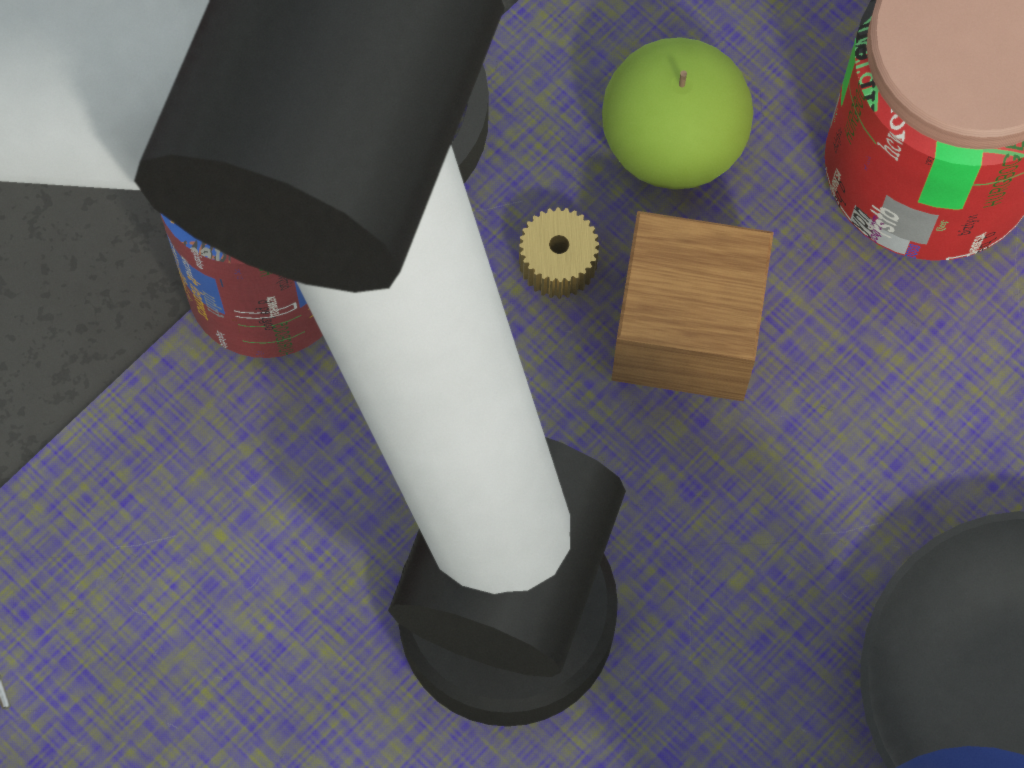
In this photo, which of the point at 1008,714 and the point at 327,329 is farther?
the point at 1008,714

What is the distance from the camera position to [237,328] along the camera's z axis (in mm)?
1030

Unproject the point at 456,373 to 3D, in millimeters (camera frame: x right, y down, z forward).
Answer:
(-15, -3, 713)

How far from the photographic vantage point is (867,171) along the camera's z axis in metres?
1.029

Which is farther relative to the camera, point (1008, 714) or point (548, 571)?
point (1008, 714)

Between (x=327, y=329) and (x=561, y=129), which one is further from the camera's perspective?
(x=561, y=129)

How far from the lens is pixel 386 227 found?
0.577 metres

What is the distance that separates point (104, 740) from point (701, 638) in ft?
0.761

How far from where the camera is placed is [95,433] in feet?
3.465

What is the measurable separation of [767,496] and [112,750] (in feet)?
0.892

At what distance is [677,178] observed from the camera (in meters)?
1.056

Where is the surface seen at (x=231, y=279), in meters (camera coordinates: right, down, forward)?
(-0.103, -0.038, 0.976)

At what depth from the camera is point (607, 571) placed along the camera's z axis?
100.6 centimetres

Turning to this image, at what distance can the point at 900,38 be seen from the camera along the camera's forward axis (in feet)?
3.200

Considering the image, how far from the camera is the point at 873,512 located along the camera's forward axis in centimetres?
104.7

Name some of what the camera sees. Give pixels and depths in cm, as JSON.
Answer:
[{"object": "gear", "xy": [555, 240], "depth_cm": 106.7}]

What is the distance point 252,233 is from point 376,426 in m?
0.165

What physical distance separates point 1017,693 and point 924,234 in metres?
0.182
